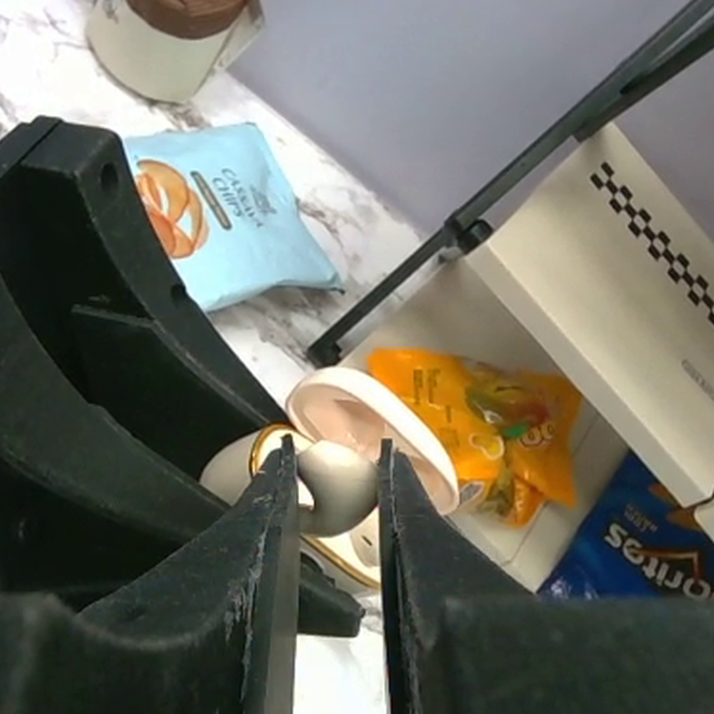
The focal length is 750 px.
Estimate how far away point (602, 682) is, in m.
0.032
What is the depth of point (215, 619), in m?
0.069
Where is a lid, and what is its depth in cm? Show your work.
Pixel: (339, 404)
Edges: (299, 383), (454, 473)
Span in the image = √((454 − 299)² + (473 − 383)²) = 179 px
Real span ≈ 4.5 cm
Depth = focal length × real span / span in the image = 750 × 4.5 / 179 = 18.9 cm
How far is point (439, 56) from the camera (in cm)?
66.6
